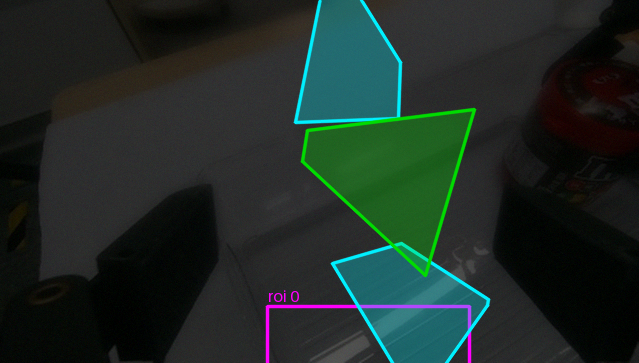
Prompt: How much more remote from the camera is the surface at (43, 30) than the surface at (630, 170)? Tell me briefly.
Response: By about 90.1 cm.

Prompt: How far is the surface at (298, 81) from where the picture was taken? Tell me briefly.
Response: 34.3 cm or so.

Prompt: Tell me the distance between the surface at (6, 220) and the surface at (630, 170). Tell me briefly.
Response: Approximately 140.9 cm.

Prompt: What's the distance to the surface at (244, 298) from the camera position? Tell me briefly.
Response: Its depth is about 20.8 cm.

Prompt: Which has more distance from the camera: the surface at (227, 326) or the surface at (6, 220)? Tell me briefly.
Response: The surface at (6, 220) lies farther out.

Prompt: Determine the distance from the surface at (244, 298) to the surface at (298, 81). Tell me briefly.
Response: My estimate is 22.3 cm.

